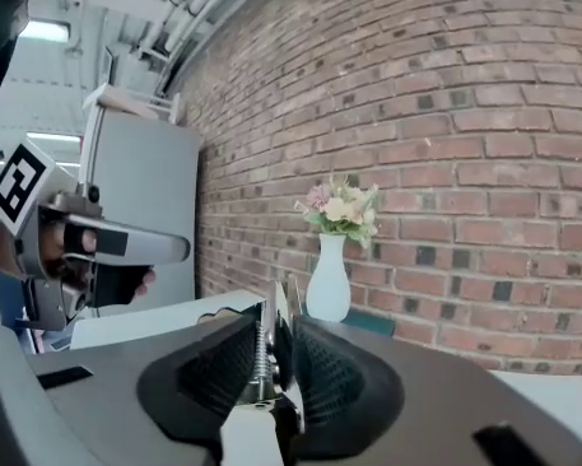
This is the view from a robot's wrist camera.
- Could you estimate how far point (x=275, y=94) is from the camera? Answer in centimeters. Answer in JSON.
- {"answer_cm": 66.1}
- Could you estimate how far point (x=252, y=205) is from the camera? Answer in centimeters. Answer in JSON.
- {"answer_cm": 76.2}
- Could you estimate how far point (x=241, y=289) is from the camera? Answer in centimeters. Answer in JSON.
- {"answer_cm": 82.8}
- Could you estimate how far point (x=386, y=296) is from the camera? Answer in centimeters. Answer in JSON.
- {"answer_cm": 45.5}
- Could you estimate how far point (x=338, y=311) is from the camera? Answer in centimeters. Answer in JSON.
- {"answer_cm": 41.6}
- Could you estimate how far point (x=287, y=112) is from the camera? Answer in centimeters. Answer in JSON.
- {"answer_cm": 63.1}
